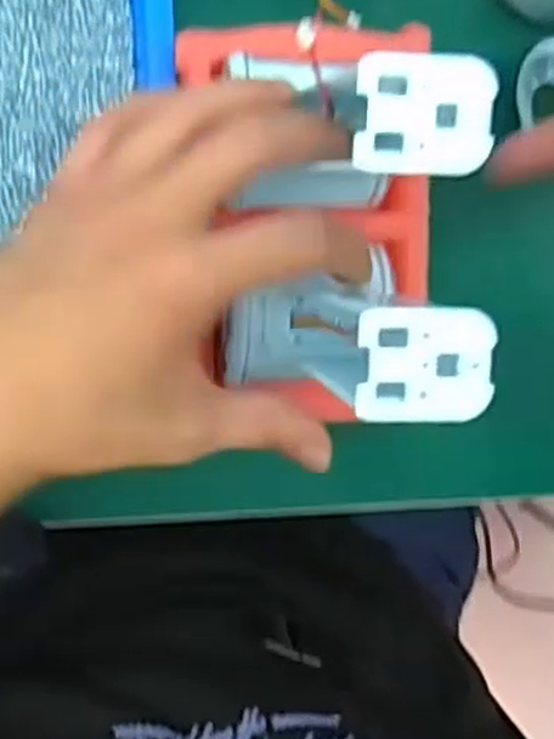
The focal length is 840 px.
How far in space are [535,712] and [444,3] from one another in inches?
23.68

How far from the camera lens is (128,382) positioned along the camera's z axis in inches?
8.86

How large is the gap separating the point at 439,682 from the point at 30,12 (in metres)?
0.361

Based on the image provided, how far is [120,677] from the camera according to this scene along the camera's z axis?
36.8cm

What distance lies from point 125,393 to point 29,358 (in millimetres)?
27

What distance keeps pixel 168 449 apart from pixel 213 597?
0.173m

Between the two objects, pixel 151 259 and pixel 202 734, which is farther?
pixel 202 734

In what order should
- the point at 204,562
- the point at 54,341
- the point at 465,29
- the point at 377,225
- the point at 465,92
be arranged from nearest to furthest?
the point at 465,92 → the point at 54,341 → the point at 377,225 → the point at 465,29 → the point at 204,562

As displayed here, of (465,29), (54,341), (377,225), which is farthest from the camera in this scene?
(465,29)

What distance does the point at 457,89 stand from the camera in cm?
19.3

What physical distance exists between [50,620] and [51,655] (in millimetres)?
14

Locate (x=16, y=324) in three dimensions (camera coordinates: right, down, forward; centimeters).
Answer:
(-7.2, -1.2, 22.6)

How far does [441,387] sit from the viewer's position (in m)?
0.200

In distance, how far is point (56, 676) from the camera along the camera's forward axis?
1.168 feet

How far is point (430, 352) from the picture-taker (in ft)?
0.648

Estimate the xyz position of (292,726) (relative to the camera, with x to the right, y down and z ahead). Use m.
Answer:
(0.005, 0.128, 0.313)

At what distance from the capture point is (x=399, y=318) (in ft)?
0.644

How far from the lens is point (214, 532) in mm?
401

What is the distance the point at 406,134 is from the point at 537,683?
0.656m

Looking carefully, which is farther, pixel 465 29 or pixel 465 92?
pixel 465 29

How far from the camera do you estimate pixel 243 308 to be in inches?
11.14

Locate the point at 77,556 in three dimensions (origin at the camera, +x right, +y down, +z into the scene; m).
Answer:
(-0.089, 0.083, 0.374)
